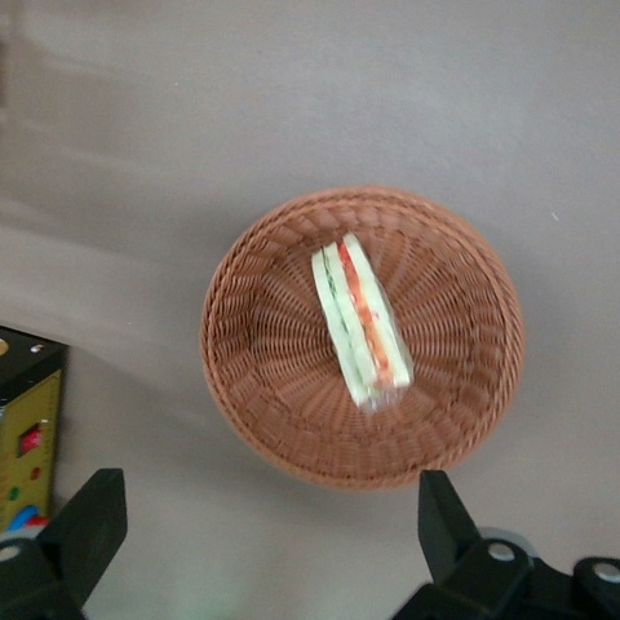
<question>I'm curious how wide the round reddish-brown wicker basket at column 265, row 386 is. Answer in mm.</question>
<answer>291 mm</answer>
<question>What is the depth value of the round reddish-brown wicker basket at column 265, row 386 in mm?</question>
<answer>523 mm</answer>
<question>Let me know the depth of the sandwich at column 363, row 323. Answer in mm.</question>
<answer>407 mm</answer>
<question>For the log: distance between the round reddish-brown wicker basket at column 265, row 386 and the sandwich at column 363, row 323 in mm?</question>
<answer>162 mm</answer>
